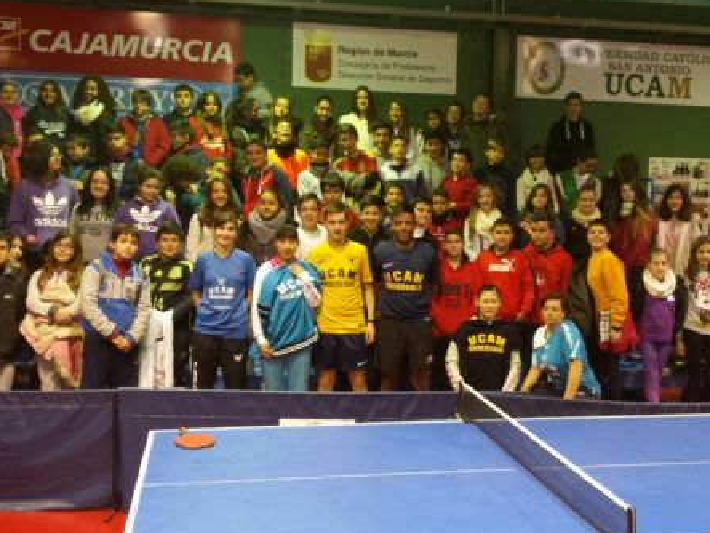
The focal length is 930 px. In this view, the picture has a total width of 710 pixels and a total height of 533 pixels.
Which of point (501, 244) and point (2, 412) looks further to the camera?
point (501, 244)

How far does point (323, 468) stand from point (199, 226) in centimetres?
456

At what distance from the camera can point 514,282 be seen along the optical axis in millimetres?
8370

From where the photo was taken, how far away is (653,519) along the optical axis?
390cm

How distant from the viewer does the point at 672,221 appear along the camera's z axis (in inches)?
400

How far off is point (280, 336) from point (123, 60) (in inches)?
232

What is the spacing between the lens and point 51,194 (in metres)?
9.22

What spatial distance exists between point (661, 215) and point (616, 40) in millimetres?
4169

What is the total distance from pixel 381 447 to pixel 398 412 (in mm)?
1894

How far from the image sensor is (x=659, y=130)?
13.8 m

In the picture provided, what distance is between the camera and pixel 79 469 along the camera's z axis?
22.4ft

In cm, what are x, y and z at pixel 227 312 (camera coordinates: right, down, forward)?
(-105, 38, 773)

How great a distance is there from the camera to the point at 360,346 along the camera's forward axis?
8127 mm

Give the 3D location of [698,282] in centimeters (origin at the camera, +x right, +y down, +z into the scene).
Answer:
(343, 16, 924)

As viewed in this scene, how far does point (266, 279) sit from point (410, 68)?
612 centimetres

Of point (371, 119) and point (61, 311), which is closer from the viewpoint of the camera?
point (61, 311)

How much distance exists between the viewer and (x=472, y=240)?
9.42 metres

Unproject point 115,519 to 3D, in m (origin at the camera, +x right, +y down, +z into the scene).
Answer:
(-1.71, 1.80, 6.70)

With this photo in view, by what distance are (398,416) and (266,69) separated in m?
6.93

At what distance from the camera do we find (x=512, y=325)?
26.0 feet

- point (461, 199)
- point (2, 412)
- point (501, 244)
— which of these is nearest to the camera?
point (2, 412)

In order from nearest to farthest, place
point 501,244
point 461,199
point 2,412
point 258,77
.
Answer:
point 2,412, point 501,244, point 461,199, point 258,77

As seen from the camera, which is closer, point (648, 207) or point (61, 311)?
point (61, 311)
